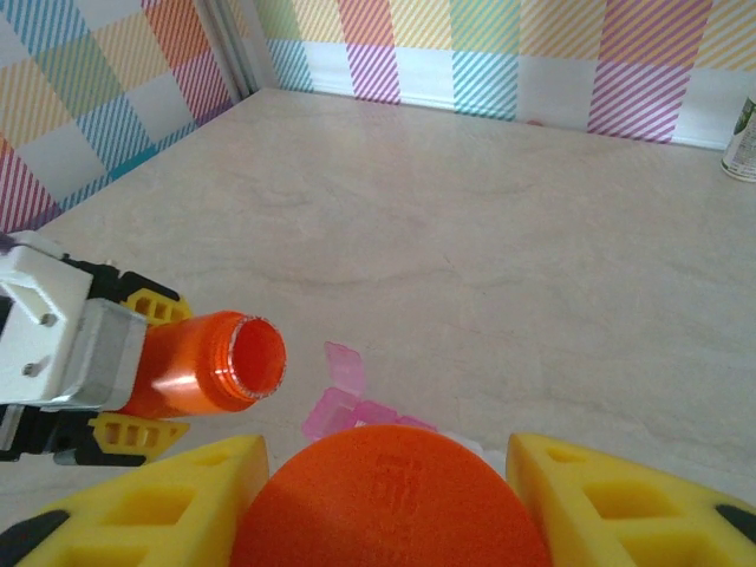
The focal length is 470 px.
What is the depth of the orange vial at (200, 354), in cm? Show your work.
True span ≈ 4.8 cm
Endpoints: (197, 316), (205, 414)
Span in pixels = √((205 − 197)² + (414 − 316)²) = 98 px
Depth = focal length × true span / span in pixels = 470 × 4.8 / 98 = 23.0 cm
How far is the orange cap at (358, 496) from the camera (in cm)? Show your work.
True span ≈ 4.0 cm
Endpoints: (258, 496), (515, 496)
Span in pixels = 515 − 258 = 257 px
Depth = focal length × true span / span in pixels = 470 × 4.0 / 257 = 7.3 cm
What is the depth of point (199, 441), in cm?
34.0
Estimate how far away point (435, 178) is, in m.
0.522
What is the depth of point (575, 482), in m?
0.069
